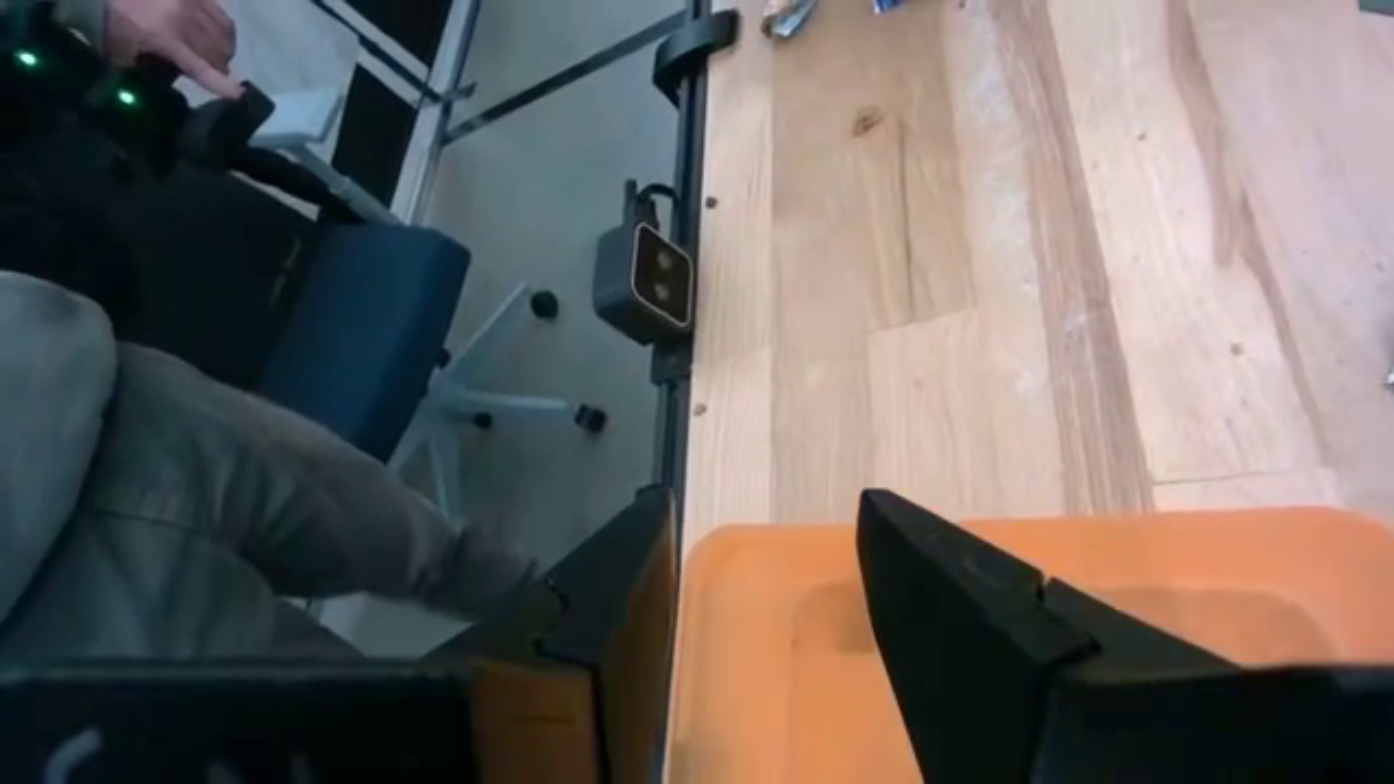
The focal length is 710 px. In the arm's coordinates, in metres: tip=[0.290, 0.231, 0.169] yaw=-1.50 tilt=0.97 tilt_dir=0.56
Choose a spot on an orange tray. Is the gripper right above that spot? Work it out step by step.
Orange tray: pixel (1260, 580)
Spot straight below the gripper: (1019, 639)
Gap right in the image ≈ 0.070 m
Gap up in the image ≈ 0.012 m
Image right, in the arm's axes = (cos(yaw), sin(yaw)) = (cos(-1.50), sin(-1.50)) = (0.071, -0.997)
Image up, in the arm's axes = (-sin(yaw), cos(yaw)) = (0.997, 0.071)
Move = gap right × image right + gap up × image up = 0.070 × (0.071, -0.997) + 0.012 × (0.997, 0.071) = (0.017, -0.069) m
Goal = tip + move = (0.290, 0.231) + (0.017, -0.069) = (0.307, 0.162) m
Distance to move = √(0.017² + (-0.069)²) = 0.071 m
Lined up (within 0.02 m)? 0.071 ≥ 0.02, so no
